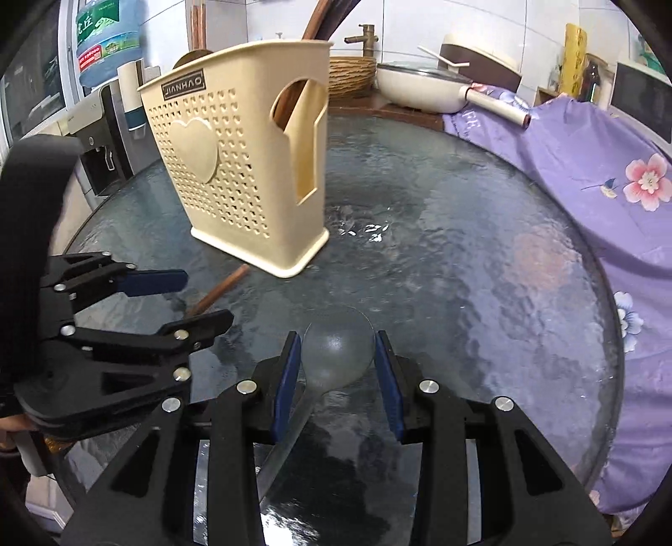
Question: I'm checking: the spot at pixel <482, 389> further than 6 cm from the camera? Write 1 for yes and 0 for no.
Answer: 1

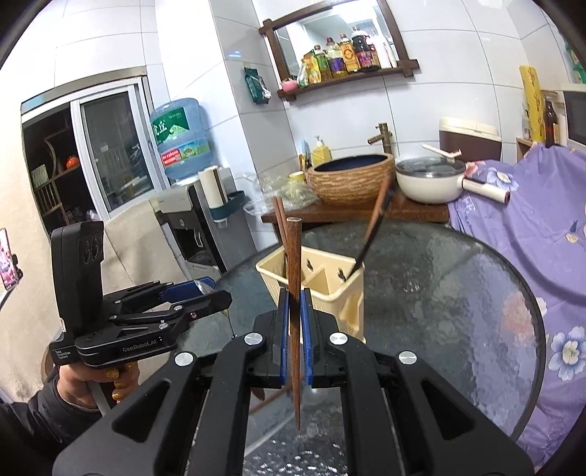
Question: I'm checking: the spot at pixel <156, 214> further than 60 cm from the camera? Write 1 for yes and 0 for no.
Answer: 1

